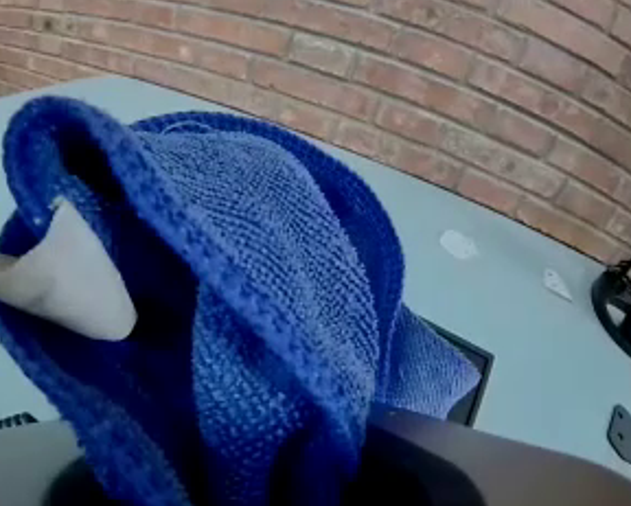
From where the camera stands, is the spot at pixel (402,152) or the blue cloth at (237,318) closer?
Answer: The blue cloth at (237,318)
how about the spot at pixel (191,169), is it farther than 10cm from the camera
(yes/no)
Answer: No
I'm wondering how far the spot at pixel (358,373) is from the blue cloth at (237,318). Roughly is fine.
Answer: Around 3cm
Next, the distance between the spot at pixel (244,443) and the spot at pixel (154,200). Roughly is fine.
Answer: Around 5cm
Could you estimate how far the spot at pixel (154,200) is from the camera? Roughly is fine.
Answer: Around 6cm
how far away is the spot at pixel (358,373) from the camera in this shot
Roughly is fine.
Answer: Around 7cm
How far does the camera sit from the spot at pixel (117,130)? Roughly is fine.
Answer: Around 6cm
